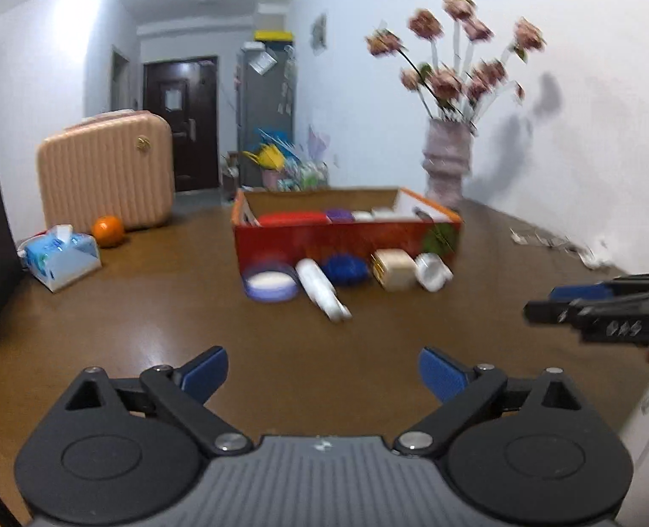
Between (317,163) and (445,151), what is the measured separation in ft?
5.963

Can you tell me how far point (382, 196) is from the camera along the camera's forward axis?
2.065ft

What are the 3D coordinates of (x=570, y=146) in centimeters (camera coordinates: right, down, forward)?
(60.2, -29.1, 56.3)

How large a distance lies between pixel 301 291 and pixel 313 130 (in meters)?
2.364

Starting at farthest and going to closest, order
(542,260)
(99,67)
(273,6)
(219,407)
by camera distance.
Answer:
(273,6)
(99,67)
(542,260)
(219,407)

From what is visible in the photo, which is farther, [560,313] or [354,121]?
[354,121]

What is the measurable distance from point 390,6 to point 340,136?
946 mm

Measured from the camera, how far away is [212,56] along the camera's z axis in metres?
3.723

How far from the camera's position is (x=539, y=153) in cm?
66.3

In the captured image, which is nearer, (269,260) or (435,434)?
(435,434)

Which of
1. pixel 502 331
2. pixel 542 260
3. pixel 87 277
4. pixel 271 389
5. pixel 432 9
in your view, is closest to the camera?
pixel 271 389

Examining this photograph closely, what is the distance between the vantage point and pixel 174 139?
4.066 m

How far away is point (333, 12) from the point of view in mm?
1717

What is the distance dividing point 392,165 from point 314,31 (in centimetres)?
161.6

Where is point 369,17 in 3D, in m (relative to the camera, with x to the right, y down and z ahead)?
(0.243, -1.338, 1.324)

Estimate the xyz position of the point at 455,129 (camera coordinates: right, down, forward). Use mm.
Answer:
(324, -334, 686)

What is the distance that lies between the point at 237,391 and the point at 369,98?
1.664 metres

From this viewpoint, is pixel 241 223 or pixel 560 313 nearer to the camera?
pixel 560 313

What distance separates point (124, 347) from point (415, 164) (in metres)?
1.269

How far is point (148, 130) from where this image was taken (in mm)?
498

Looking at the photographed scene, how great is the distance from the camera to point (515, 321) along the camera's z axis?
0.317 metres

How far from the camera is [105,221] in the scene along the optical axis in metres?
0.475

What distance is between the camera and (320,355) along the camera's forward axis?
0.269 meters
